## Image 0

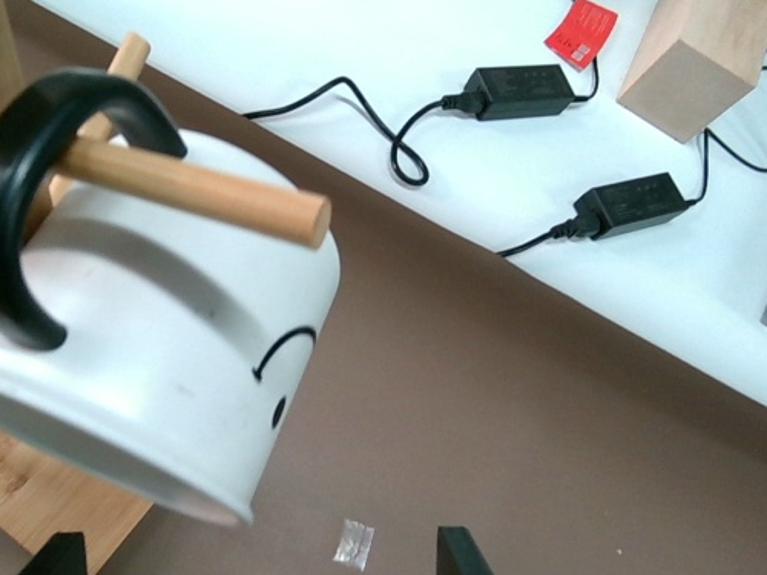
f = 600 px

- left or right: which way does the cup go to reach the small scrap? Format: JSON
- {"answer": "right"}
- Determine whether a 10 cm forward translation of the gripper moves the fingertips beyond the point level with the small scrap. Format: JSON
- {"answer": false}
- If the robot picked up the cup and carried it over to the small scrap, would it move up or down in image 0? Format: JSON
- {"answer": "down"}
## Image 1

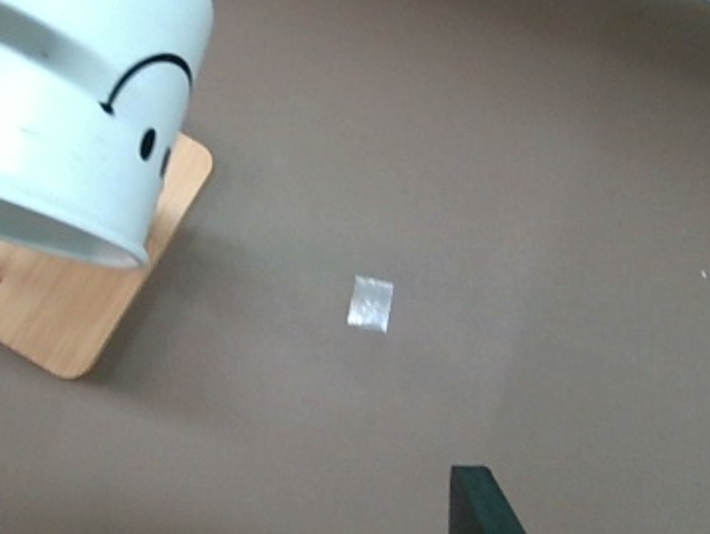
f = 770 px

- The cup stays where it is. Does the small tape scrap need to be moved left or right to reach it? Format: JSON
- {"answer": "left"}
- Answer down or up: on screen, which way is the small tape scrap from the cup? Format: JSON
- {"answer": "down"}
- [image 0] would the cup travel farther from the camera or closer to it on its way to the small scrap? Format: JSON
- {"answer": "farther"}
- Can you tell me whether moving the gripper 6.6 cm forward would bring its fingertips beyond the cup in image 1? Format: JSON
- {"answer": true}
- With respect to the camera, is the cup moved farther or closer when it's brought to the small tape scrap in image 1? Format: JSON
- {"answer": "farther"}
